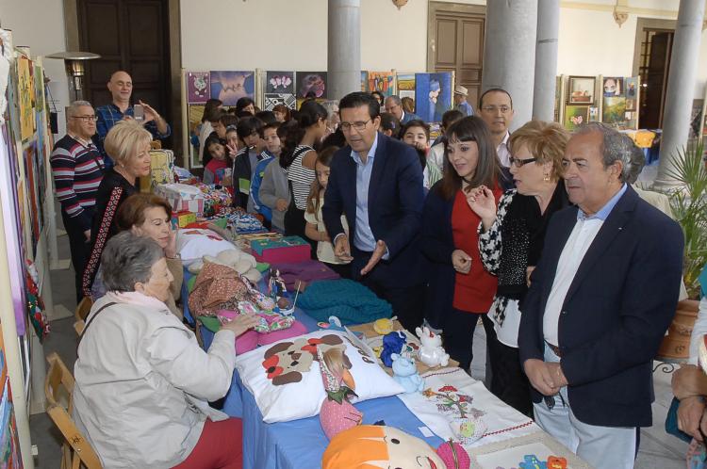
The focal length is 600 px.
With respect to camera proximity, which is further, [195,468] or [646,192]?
[646,192]

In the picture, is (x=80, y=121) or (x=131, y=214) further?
(x=80, y=121)

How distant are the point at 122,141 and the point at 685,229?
12.4 feet

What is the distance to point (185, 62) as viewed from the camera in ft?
35.3

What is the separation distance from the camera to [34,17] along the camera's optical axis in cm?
957

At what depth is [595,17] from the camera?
1514 cm

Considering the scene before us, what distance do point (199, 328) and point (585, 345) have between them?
196 cm

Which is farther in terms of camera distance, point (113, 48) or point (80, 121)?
point (113, 48)

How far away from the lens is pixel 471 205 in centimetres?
277

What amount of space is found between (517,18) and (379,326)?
124 inches

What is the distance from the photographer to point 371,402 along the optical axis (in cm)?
218

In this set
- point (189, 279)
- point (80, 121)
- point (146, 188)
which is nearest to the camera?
point (189, 279)

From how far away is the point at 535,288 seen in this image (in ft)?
7.63

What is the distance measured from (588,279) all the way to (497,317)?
75 cm

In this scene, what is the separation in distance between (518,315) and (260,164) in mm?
3090

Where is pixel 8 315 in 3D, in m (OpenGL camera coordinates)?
(-1.21, -0.28, -2.09)

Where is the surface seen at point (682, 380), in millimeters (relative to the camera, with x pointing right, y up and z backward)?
(1068, -473, -1937)

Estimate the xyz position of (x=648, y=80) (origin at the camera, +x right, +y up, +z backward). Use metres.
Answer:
(8.55, 4.47, -17.28)

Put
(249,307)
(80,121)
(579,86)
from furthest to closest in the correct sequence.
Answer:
1. (579,86)
2. (80,121)
3. (249,307)

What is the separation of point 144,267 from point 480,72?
13.0 meters

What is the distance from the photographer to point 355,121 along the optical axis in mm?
3264

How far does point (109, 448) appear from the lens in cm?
220

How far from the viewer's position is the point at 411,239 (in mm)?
3410
